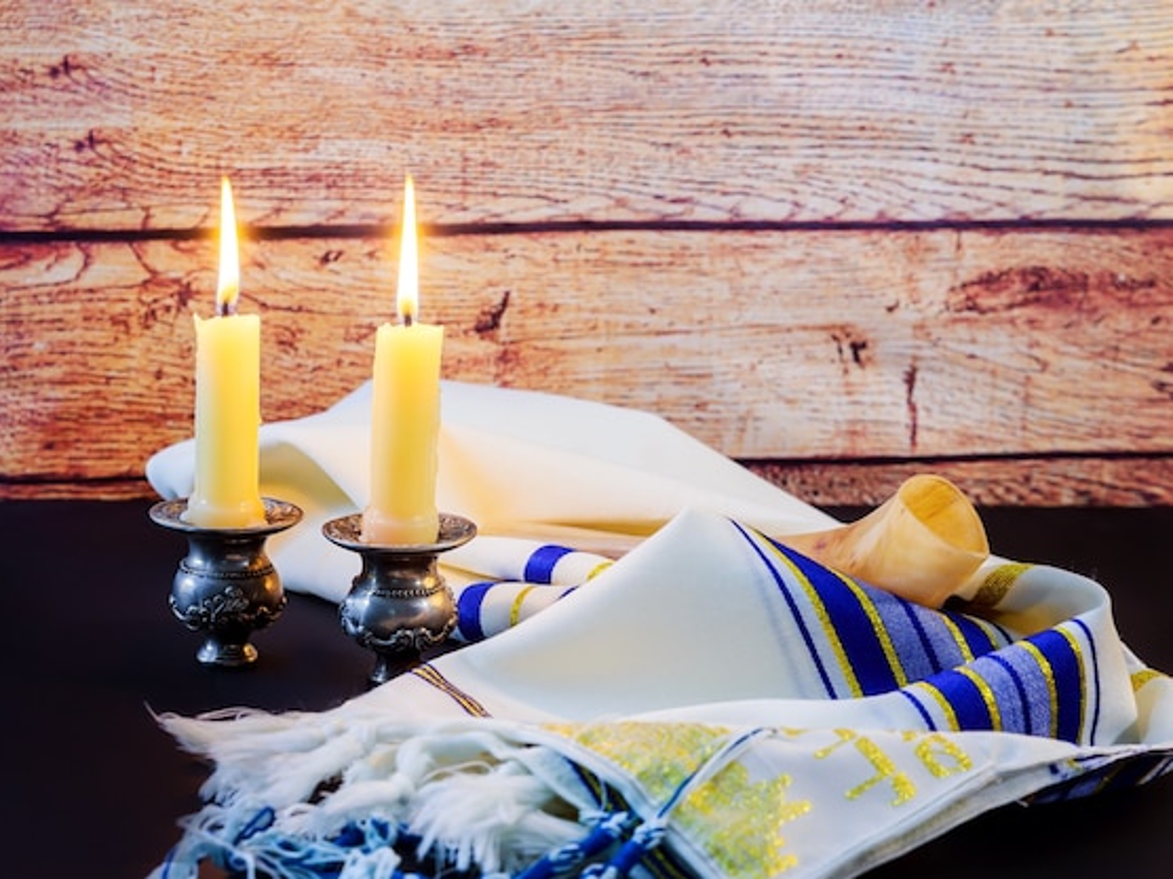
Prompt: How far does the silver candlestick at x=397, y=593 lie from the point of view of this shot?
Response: 83.4cm

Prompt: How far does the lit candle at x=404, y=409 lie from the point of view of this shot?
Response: 83.6cm

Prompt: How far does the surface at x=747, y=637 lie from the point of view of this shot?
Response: 82.9cm

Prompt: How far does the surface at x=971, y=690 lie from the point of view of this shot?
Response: 78.2cm

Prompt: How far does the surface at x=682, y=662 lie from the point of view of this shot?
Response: 82.5cm

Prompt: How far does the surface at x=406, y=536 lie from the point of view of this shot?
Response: 83.2cm

